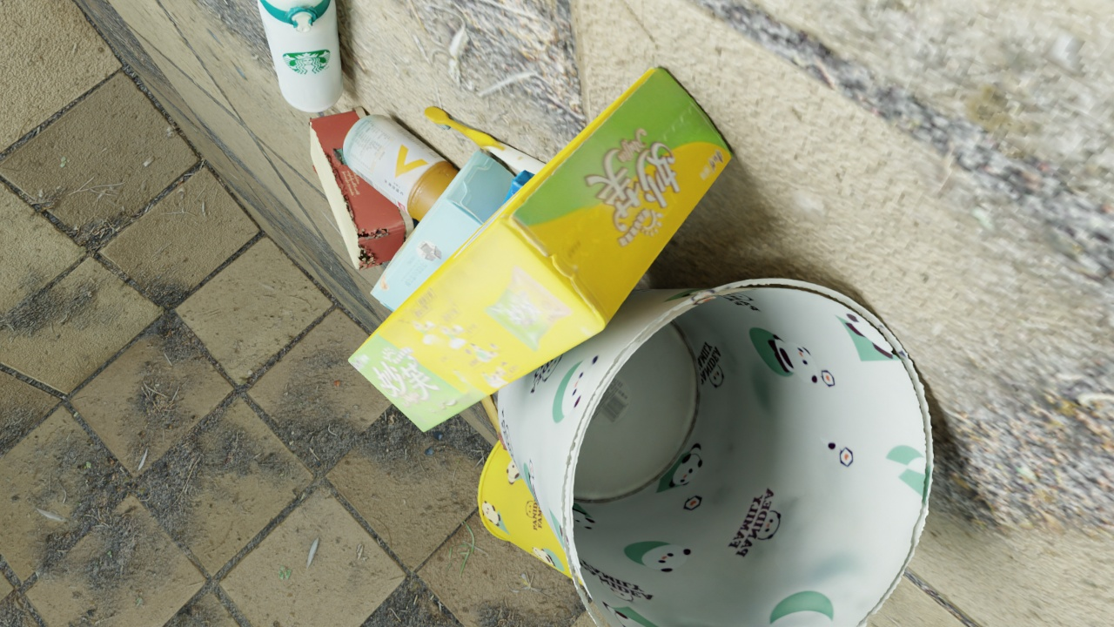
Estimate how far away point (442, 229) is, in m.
0.710
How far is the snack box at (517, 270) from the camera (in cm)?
46.5
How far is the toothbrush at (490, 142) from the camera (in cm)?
67.7
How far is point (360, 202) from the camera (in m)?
0.864
